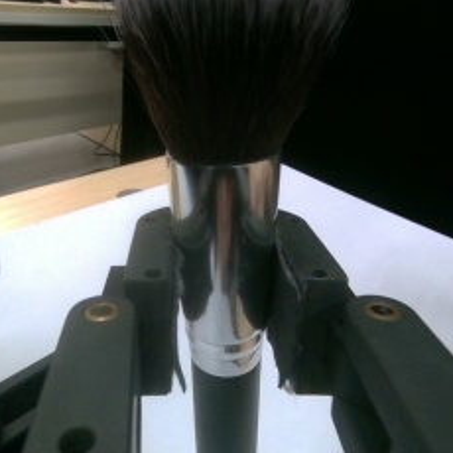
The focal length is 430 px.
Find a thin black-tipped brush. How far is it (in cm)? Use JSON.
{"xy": [227, 40], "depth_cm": 6.4}
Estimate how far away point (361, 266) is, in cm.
45.3
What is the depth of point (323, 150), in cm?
120.8
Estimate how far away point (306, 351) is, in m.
0.077
